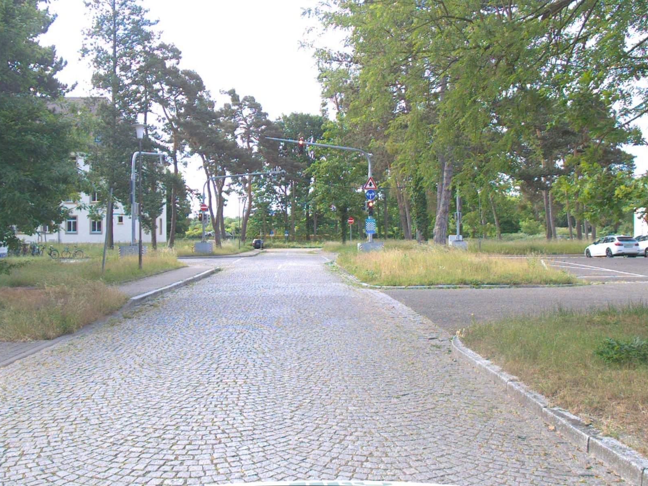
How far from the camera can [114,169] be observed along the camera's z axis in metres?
52.4

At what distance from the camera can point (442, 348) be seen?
958 cm

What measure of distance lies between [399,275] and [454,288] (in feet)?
8.53

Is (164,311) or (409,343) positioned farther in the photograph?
(164,311)

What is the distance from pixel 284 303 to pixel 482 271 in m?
8.90

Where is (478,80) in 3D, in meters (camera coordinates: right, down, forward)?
(2.12, -2.14, 9.06)

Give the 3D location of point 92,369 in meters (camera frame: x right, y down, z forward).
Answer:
(-2.79, 1.45, 7.82)

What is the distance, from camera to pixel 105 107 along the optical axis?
52.0 meters

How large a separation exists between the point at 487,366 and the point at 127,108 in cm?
5043

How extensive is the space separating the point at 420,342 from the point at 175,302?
7.69 m

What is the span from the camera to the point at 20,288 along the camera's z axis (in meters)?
15.1

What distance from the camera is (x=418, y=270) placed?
2101 centimetres

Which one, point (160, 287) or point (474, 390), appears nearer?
point (474, 390)

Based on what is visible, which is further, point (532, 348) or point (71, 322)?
point (71, 322)

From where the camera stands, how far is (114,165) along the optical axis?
2112 inches

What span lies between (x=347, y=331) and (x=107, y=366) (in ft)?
13.4

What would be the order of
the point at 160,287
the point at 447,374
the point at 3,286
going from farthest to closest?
the point at 160,287 → the point at 3,286 → the point at 447,374

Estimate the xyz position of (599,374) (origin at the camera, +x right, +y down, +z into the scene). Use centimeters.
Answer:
(260, 119, 627)

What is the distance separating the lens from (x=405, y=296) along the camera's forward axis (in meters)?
17.1

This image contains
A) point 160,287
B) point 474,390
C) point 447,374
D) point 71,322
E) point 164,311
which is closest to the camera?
point 474,390

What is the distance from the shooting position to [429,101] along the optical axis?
11.4 metres

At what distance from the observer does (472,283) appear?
20.5 m

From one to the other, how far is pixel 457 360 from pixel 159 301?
9450 mm
